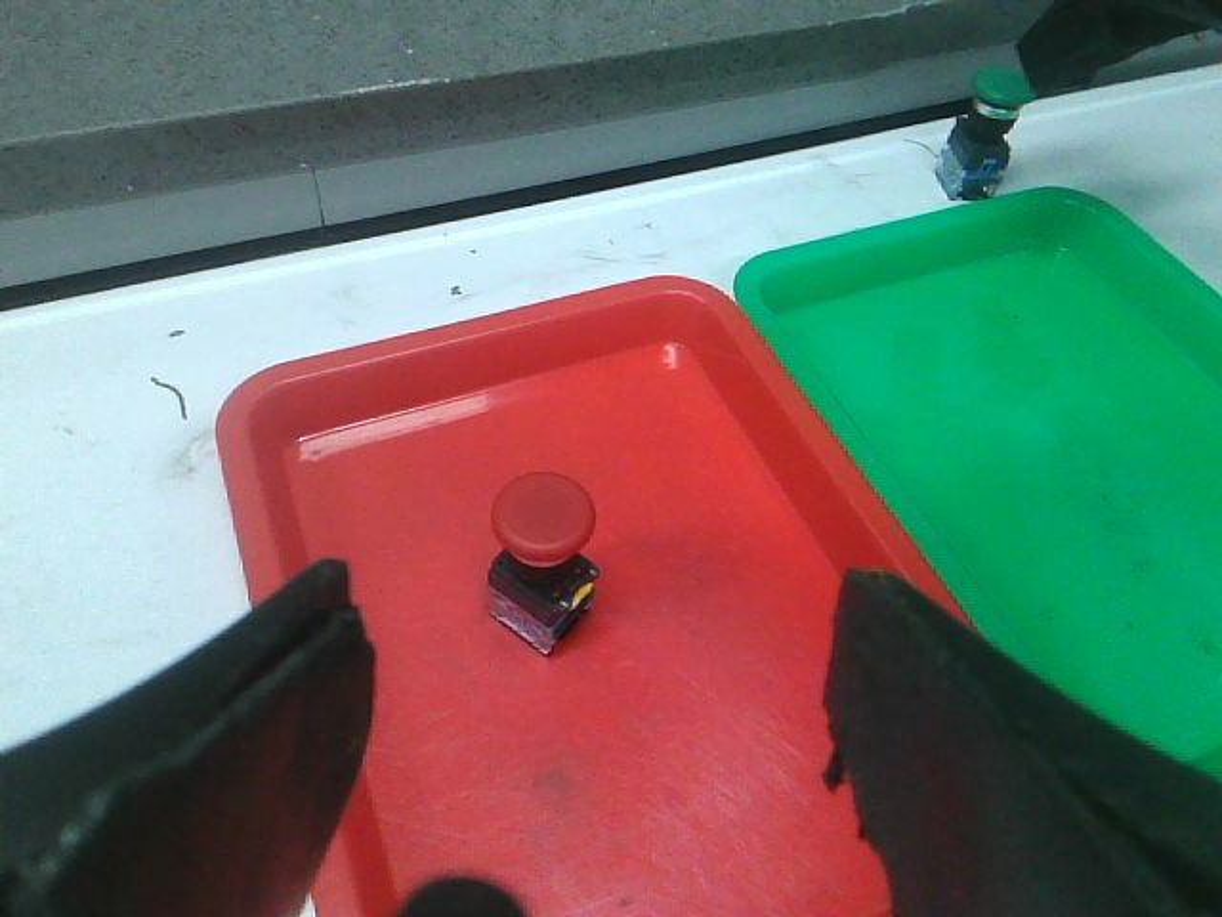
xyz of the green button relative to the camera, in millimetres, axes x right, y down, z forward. (244, -208, 596)
